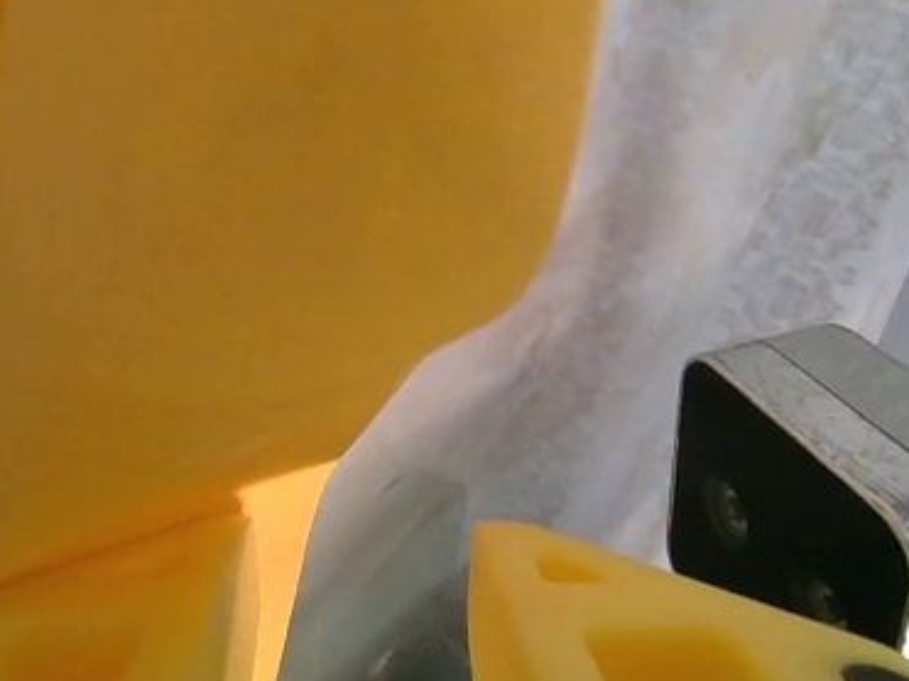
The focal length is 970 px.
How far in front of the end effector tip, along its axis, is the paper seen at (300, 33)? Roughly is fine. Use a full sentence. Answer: Only counting the approach direction, the paper seen at (300, 33) is forward of the fingertip plane by 10 millimetres.
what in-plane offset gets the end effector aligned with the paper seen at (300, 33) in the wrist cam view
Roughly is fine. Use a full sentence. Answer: To aim the arm at the paper seen at (300, 33), jog it 6 millimetres left and 50 millimetres up.
